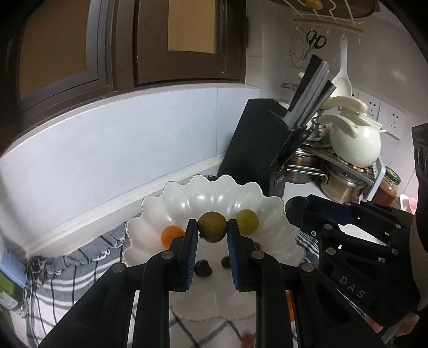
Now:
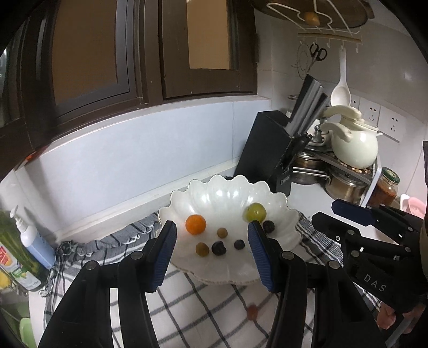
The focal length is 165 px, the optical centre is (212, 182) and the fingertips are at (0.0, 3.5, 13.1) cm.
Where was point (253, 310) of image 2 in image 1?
[248, 340]
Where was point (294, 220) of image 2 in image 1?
[295, 230]
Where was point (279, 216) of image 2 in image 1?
[275, 226]
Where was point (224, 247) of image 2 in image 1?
[209, 267]
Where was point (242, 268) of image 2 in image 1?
[234, 296]
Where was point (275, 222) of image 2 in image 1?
[270, 233]
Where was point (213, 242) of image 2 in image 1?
[196, 260]
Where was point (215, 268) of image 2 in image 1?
[199, 296]
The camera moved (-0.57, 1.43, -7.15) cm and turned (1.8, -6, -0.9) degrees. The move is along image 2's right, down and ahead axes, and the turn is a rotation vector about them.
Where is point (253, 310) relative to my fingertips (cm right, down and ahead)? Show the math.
In image 1: (248, 340)
Lens distortion: too large to triangulate
Depth ≈ 19.9 cm
Right of the camera ≈ 6.6 cm
Down from the camera ≈ 20.7 cm
Offset = (right, down, depth) − fingertips = (6.6, 20.7, 19.9) − (0.0, 3.5, 13.1) = (6.6, 17.2, 6.8) cm
Between the fingers? no
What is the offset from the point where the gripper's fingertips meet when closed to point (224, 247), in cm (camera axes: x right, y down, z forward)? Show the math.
In image 1: (209, 267)
Lens distortion: too large to triangulate
Depth ≈ 29.8 cm
Right of the camera ≈ 2.4 cm
Down from the camera ≈ 12.5 cm
Offset = (right, down, depth) − fingertips = (2.4, 12.5, 29.8) − (0.0, 3.5, 13.1) = (2.4, 9.0, 16.7) cm
Between the fingers? no
